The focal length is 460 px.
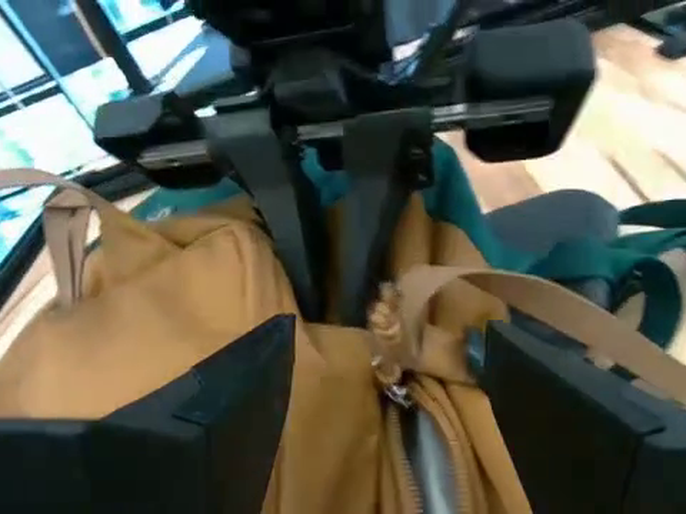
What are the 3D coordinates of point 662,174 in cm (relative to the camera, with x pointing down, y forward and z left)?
(-5.9, 32.7, -22.9)

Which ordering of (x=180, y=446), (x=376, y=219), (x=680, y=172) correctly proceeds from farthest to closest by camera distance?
(x=680, y=172)
(x=376, y=219)
(x=180, y=446)

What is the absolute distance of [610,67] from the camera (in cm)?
46.1

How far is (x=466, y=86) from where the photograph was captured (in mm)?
170

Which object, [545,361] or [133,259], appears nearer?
[545,361]

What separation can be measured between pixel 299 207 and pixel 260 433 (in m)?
0.11

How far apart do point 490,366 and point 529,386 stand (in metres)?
0.02

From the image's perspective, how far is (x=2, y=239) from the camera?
10.159 feet

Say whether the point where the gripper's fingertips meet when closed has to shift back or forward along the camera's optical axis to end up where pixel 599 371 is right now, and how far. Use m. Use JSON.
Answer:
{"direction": "back", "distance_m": 0.034}

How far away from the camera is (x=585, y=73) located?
0.15 m

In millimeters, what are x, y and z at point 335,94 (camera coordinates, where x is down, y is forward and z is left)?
(-61, 174, 3)

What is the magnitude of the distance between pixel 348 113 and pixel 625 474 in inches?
6.01

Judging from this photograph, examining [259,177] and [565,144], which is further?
[565,144]

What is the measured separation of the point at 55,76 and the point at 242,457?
3.42 meters

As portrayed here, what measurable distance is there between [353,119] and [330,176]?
0.04 m

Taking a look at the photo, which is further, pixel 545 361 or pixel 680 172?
pixel 680 172

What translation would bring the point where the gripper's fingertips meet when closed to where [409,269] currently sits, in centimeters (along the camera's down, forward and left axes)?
(-1.6, 6.3, -1.4)

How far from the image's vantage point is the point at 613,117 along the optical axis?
397 millimetres

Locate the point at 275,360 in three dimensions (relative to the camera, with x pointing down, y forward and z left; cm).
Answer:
(1.9, 8.6, 1.3)

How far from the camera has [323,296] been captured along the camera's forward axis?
0.18 m

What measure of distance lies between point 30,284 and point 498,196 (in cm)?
51.2

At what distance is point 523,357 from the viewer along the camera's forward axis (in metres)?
0.08

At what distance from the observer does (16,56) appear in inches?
106.88

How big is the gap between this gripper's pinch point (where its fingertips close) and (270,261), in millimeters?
82

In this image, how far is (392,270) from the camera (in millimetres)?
175

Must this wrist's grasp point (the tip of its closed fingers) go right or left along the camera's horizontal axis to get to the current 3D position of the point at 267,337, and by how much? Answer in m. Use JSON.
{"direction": "left", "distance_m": 0.026}

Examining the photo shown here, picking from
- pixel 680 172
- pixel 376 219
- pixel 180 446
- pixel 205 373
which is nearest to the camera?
pixel 180 446
